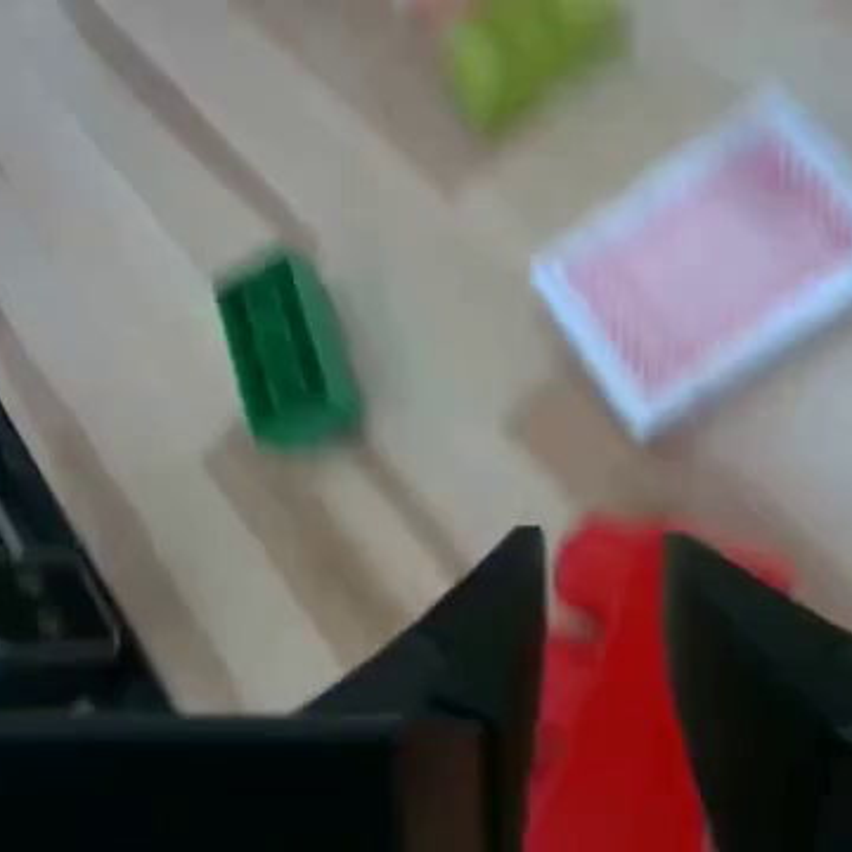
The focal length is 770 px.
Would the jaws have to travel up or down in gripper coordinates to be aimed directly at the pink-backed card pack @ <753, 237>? up
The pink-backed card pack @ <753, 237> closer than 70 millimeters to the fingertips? no
